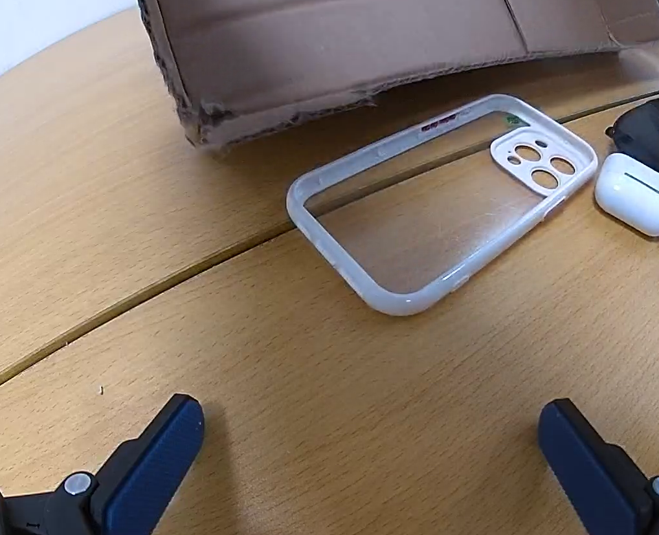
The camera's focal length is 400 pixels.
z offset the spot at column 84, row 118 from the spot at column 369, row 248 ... 9 cm
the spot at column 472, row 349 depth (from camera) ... 11 cm
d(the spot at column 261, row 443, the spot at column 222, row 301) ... 5 cm
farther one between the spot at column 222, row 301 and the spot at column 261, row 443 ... The spot at column 222, row 301
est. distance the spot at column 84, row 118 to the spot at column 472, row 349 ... 27 cm
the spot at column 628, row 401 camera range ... 9 cm
